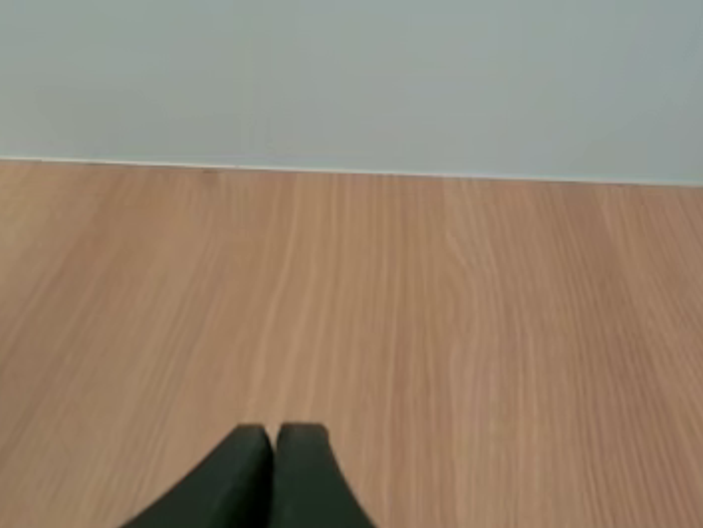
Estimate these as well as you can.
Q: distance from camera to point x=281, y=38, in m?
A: 0.391 m
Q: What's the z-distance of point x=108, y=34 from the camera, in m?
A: 0.397 m
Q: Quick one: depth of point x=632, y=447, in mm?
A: 279 mm
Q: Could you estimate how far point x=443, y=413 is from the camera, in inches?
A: 11.5 in
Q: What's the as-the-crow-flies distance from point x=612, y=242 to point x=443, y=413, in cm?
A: 14.8 cm
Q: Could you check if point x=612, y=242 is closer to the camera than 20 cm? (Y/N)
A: N
